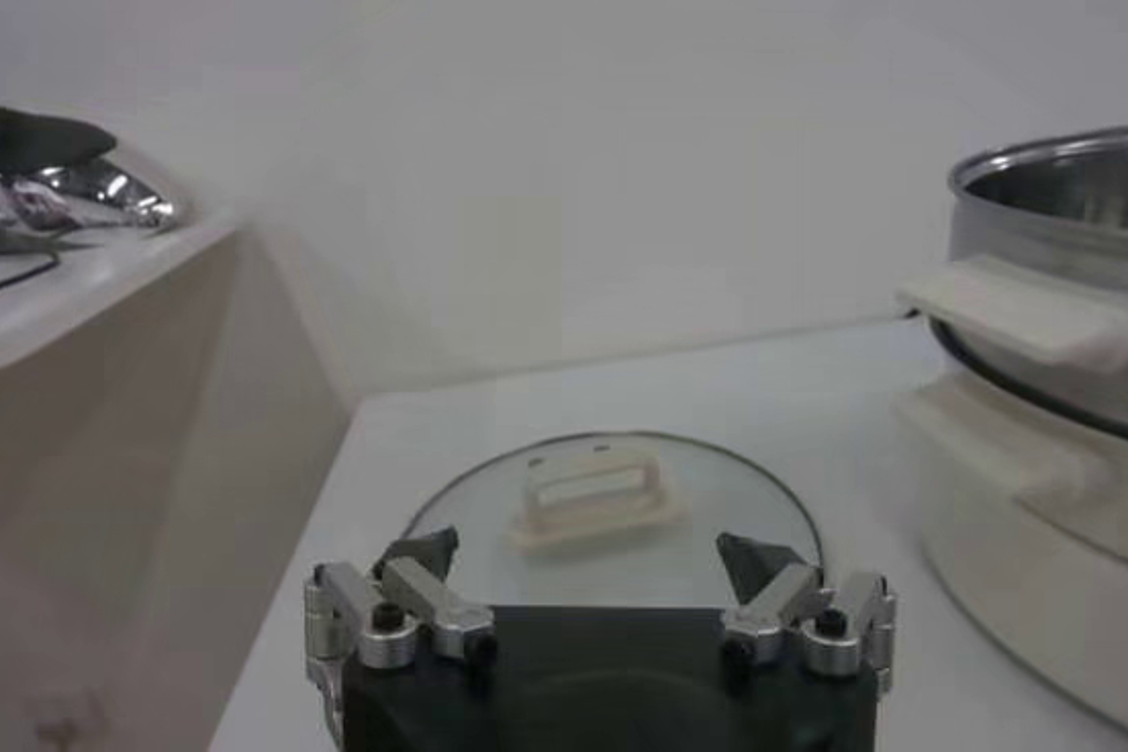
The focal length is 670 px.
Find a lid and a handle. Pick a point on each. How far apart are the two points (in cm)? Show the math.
Lid: at (591, 515), depth ≈ 41.5 cm
Handle: at (1073, 325), depth ≈ 22.3 cm
Offset in the image plane ≈ 18.5 cm
Depth offset = 41.5 - 22.3 = 19.2 cm
Straight-line distance = sqrt(offset in the image plane^2 + depth offset^2) = sqrt(18.5^2 + 19.2^2) = 26.7 cm
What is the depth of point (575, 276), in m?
0.673
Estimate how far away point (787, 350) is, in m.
0.678
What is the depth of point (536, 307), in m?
0.685
